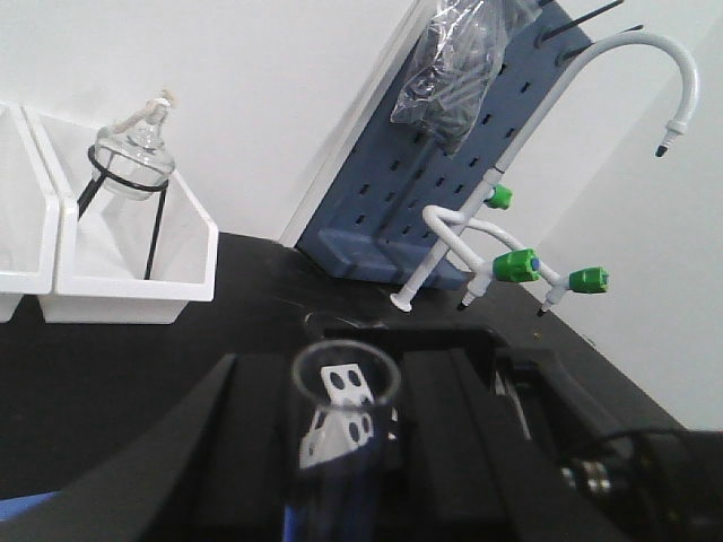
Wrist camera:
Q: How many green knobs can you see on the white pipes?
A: Three green knobs.
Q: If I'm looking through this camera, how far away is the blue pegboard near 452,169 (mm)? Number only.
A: 1043
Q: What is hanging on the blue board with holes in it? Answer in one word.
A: Bag
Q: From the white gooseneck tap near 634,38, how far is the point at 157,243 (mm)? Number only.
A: 693
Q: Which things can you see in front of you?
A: I can see white taps with green knobs, a blue pegboard, a clear plastic bag, a clear glass vessel in a black ring, white bins and a dark bench top.
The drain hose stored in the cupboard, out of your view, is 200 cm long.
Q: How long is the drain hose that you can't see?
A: The drain hose is 200 cm long.
